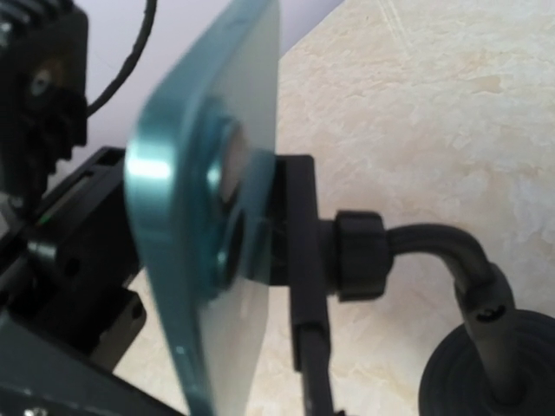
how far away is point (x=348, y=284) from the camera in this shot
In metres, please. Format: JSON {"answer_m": 0.149}
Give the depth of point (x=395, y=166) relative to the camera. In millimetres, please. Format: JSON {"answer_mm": 399}
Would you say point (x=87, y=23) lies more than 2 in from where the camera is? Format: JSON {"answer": true}
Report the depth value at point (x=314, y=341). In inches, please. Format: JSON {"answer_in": 3.6}
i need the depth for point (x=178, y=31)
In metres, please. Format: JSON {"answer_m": 0.594}
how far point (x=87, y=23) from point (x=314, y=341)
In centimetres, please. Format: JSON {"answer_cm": 9.5}
